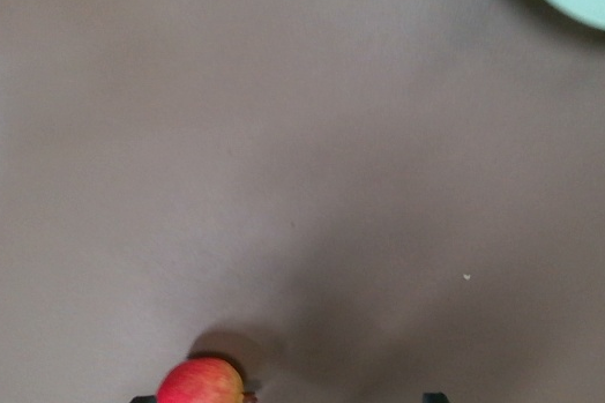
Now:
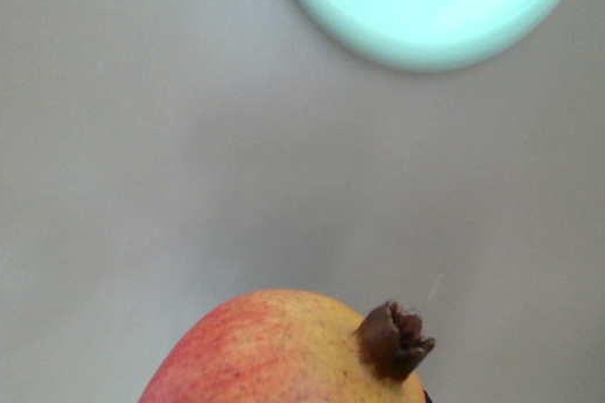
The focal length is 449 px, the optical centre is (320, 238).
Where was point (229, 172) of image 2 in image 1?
[330, 49]
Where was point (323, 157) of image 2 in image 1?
[430, 75]
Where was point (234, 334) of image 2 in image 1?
moved
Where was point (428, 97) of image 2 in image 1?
[566, 58]
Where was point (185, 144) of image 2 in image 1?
[301, 1]
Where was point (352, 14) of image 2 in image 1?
out of view
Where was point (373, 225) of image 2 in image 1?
[446, 171]
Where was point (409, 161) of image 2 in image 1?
[514, 118]
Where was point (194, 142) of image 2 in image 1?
[311, 2]
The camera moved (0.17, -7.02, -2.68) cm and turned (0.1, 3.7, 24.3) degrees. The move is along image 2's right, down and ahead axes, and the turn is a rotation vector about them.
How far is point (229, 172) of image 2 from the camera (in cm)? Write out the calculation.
Same point in image 1: (330, 49)
Lens distortion: small
Corrected for the turn = (330, 49) rotated by (-0.1, -3.7, -24.3) degrees = (223, 67)
Parallax in y = 67 − 172 = -105 px
Pixels from centre = 67 − 238 = -171 px
Depth = (focal length × move down − pixels from centre × move ahead) ÷ parallax = (449 × (-7.02) − (-171) × (-2.68)) ÷ (-105) = (-3151.98 − 458.28) ÷ (-105) = -3610.26 ÷ (-105) = 34.4 cm
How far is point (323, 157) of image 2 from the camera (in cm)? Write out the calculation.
Same point in image 1: (430, 75)
Lens distortion: small
Corrected for the turn = (430, 75) rotated by (-0.1, -3.7, -24.3) degrees = (325, 53)
Parallax in y = 53 − 157 = -104 px
Pixels from centre = 53 − 238 = -185 px
Depth = (focal length × move down − pixels from centre × move ahead) ÷ parallax = (449 × (-7.02) − (-185) × (-2.68)) ÷ (-104) = (-3151.98 − 495.8) ÷ (-104) = -3647.78 ÷ (-104) = 35.1 cm
